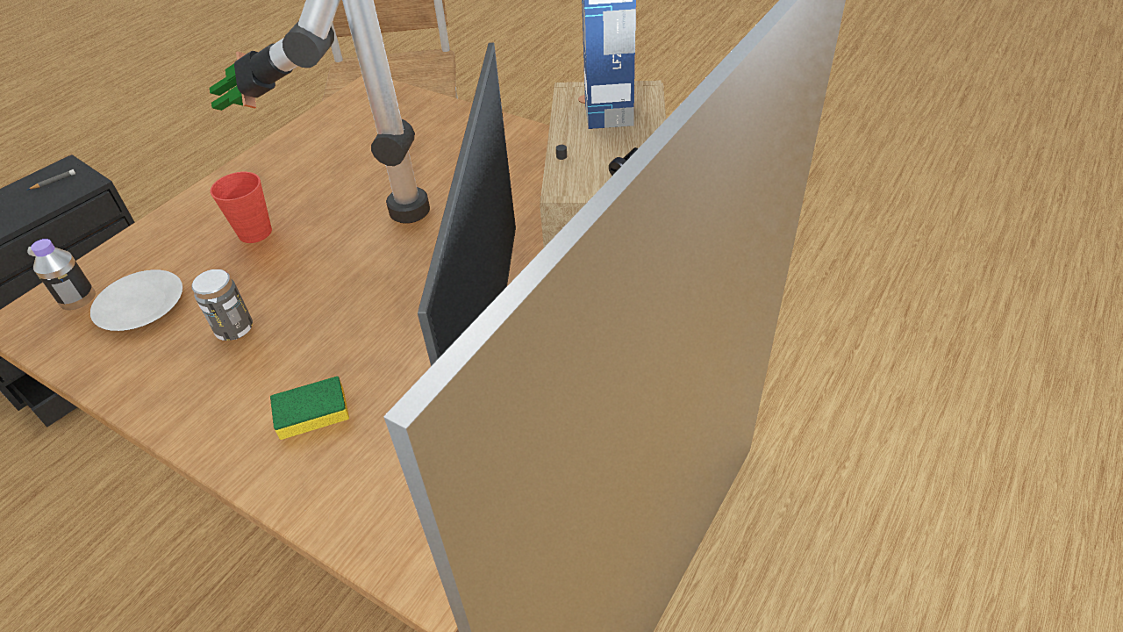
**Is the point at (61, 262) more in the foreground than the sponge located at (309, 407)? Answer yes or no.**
no

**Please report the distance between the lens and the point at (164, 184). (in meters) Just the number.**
3.05

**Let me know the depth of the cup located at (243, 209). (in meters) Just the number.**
1.36

